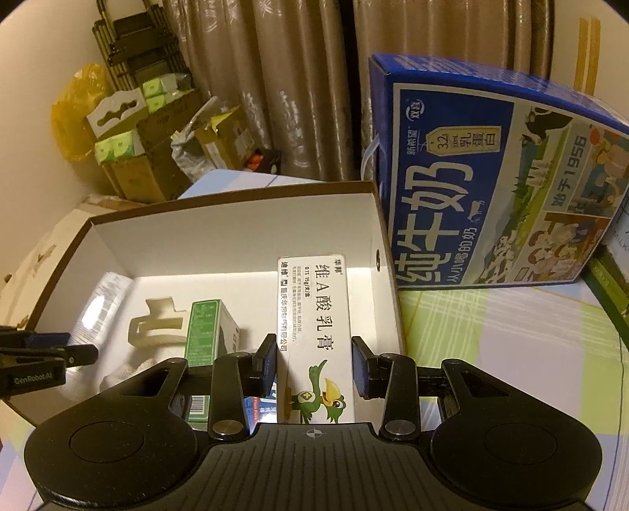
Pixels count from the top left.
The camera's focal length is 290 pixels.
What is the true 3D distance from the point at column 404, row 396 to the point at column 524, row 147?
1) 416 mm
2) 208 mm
2
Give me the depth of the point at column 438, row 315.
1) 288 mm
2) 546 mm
1
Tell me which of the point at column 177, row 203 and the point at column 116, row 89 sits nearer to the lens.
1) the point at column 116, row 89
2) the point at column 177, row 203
2
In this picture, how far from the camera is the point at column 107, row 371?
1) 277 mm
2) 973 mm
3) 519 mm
1
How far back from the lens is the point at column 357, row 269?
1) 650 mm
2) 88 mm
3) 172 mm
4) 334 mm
4
